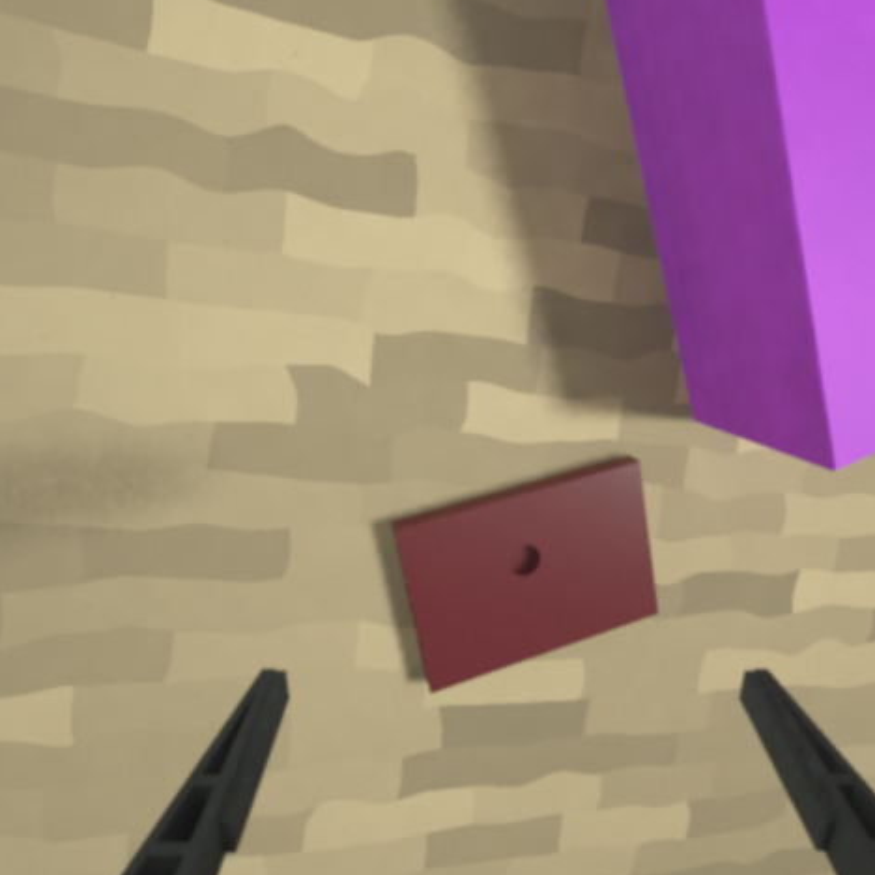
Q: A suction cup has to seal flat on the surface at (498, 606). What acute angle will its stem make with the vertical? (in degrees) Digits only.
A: 0
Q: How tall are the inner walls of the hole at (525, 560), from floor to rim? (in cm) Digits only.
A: 0.6
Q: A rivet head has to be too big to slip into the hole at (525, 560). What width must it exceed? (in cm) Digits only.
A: 1.5
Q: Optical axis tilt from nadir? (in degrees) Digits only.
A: 19
